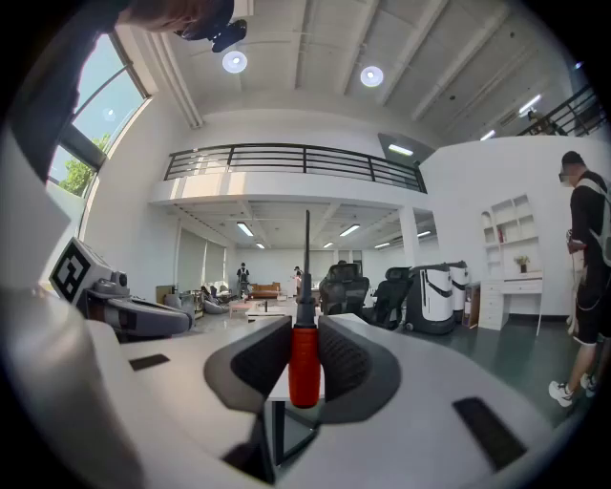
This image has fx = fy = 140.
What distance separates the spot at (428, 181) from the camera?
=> I'd say 284.2 cm.
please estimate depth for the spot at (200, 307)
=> Depth: 371.4 cm.
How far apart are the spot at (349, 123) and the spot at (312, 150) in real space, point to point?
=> Straight line: 177.5 cm.
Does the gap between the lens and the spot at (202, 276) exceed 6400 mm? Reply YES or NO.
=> NO
